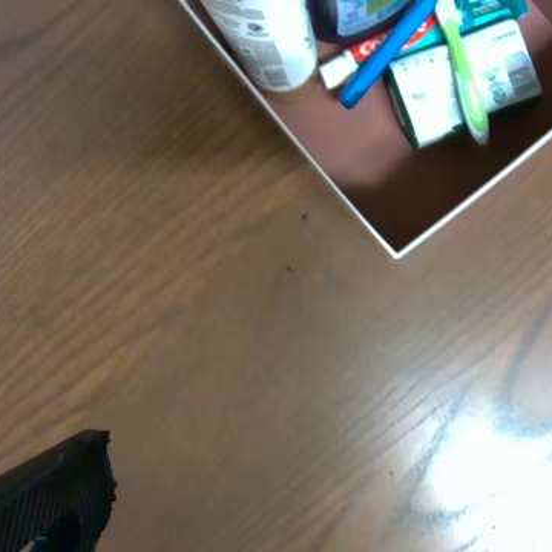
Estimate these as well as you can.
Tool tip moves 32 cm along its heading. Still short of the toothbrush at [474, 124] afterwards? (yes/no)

No

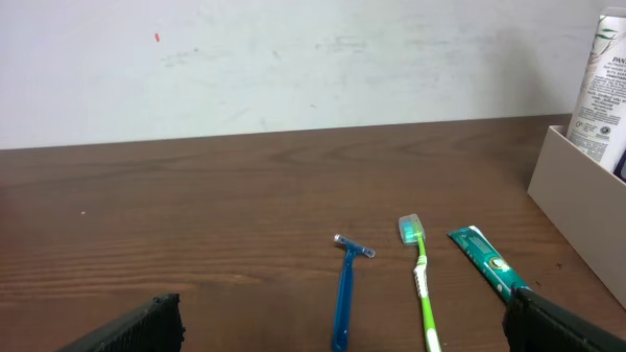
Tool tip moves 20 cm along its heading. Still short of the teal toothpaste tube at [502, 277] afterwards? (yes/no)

No

